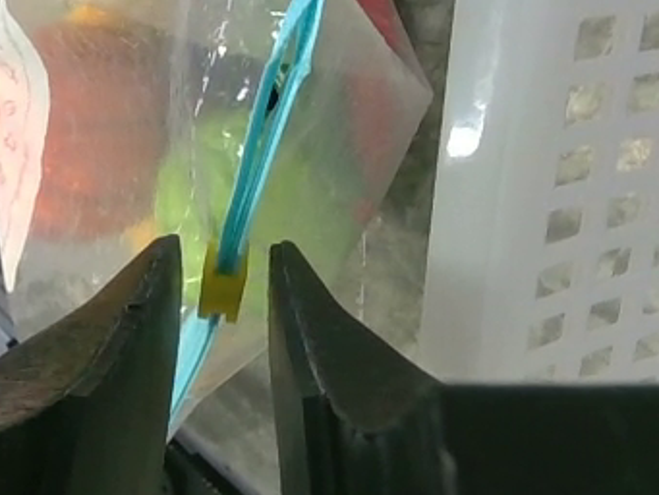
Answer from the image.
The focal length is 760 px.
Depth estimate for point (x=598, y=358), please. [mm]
Around 150 millimetres.

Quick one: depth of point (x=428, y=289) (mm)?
It's about 135 millimetres away.

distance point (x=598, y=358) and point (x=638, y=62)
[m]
0.057 metres or so.

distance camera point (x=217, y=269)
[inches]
About 6.6 inches from the camera.

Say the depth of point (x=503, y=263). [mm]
Roughly 128 millimetres.

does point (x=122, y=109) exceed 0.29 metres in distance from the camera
no

